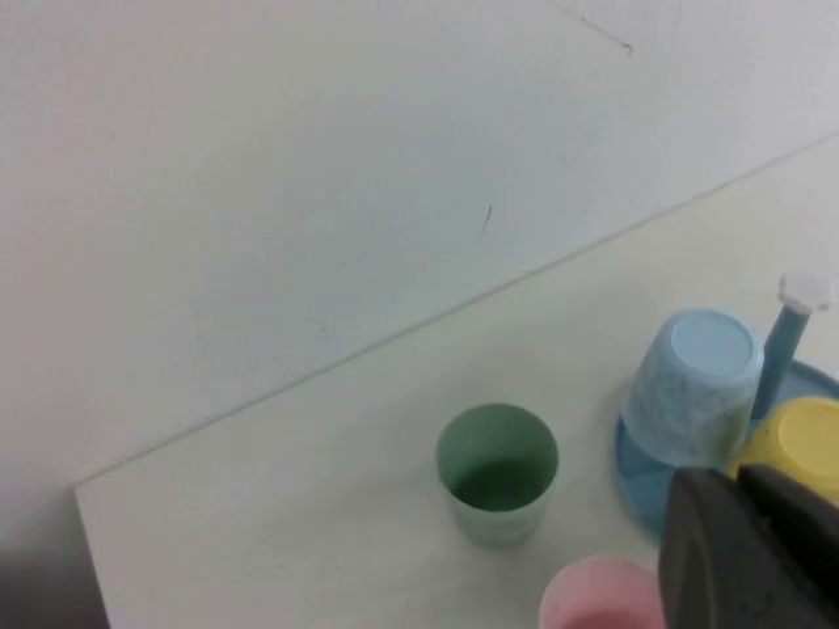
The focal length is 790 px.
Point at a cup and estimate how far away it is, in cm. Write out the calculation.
Position in the image: (496, 448)
Edges: (497, 404), (497, 547)
Size in pixels = 547 - 404 = 143 px
Physical size ≈ 9.8 cm
Distance from the camera = focal length × physical size / size in pixels = 790 × 9.8 / 143 = 54.1 cm
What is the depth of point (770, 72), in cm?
66.6
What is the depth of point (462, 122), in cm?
54.4
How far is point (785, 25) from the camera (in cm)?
63.3
